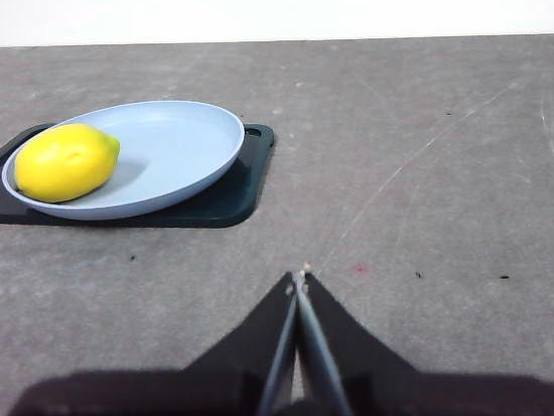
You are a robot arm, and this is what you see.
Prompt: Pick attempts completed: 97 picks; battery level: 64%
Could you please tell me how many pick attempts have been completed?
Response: 97 picks

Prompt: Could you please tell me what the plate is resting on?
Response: The plate is resting on a flat, dark board or tray.

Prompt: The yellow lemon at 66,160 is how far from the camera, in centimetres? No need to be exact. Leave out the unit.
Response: 35

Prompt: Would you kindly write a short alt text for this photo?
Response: A lemon on a pale blue oval plate over a dark tray, on a grey surface with gripper fingers in front.

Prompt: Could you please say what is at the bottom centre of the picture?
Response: Dark gripper fingers

